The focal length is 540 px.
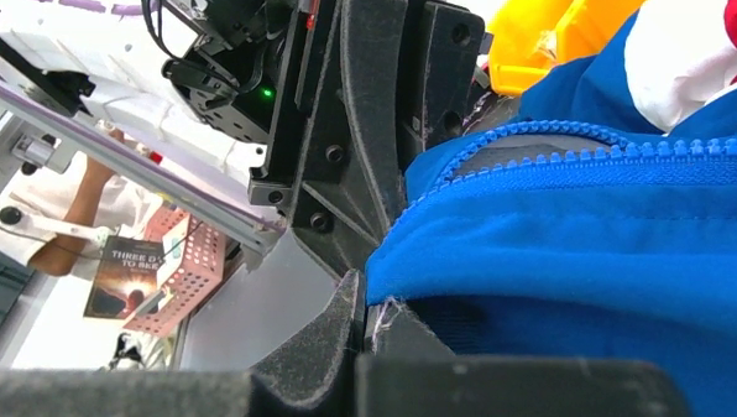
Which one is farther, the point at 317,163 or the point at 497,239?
the point at 317,163

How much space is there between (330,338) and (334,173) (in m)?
0.12

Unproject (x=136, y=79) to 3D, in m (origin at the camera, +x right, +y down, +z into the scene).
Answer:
(-0.157, -0.087, 0.373)

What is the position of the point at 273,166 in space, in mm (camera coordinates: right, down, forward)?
(-38, -17, 223)

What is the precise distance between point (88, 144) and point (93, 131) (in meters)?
0.02

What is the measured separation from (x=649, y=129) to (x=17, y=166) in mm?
986

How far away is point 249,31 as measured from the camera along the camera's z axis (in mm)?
257

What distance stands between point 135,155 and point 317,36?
2.210 feet

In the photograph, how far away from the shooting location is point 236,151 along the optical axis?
484mm

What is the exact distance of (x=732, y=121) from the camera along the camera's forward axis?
11.04 inches

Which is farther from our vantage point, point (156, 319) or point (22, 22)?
point (156, 319)

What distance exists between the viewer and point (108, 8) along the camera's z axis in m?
0.38

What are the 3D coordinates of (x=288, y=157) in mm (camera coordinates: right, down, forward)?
(-32, -21, 222)

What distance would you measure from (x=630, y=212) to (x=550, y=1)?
18.89 inches

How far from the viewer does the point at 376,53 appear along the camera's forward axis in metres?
0.18

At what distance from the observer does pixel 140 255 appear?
1009mm

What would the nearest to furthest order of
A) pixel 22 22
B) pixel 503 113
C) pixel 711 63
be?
pixel 711 63 → pixel 22 22 → pixel 503 113

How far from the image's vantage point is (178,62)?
1.062 ft

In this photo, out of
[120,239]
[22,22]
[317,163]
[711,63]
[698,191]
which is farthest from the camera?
[120,239]

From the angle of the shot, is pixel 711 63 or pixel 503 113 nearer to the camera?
pixel 711 63

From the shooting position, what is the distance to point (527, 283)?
0.11m

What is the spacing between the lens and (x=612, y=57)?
37.5 centimetres

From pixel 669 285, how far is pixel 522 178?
3.9 centimetres
